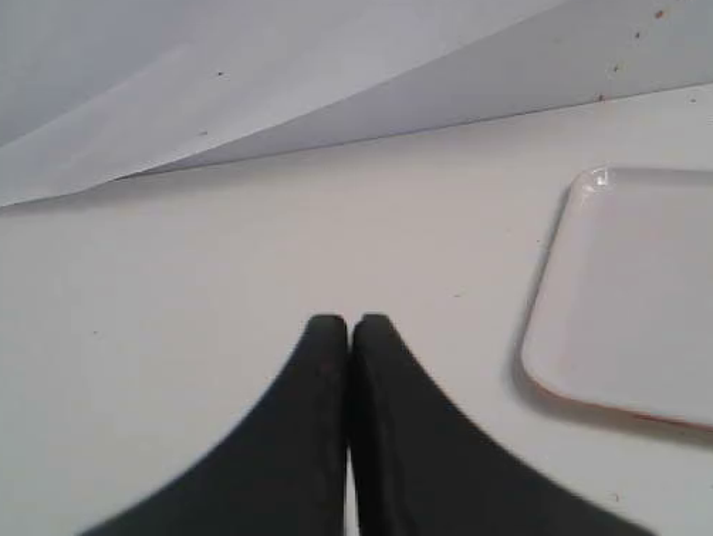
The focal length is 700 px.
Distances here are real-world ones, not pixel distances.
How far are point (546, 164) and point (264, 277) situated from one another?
0.255 meters

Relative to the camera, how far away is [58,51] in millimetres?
608

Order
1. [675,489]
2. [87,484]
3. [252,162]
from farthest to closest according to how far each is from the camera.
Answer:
[252,162] → [87,484] → [675,489]

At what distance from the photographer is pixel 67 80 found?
624 mm

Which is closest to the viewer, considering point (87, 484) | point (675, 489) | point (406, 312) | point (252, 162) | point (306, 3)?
point (675, 489)

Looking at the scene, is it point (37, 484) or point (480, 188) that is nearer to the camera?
point (37, 484)

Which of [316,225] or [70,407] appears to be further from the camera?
[316,225]

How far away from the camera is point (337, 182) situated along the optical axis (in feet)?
2.035

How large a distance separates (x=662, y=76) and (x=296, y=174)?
35.5 centimetres

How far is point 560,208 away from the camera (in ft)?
1.732

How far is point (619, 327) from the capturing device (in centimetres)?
41.1

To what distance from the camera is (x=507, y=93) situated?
65.1 centimetres

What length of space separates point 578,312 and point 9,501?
1.096 feet

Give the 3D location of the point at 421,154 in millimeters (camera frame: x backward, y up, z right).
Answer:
(-638, 105, 60)

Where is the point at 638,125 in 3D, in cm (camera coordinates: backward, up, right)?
(-61.6, 12.5, 24.8)

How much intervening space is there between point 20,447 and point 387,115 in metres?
0.412

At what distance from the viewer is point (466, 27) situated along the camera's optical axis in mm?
571

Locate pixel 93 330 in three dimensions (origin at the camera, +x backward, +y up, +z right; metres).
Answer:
(-0.495, -0.043, -0.185)

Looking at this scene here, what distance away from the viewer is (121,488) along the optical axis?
375 mm

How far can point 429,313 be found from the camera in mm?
452

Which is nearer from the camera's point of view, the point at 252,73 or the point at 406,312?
the point at 406,312

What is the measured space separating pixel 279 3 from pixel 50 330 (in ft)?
1.022
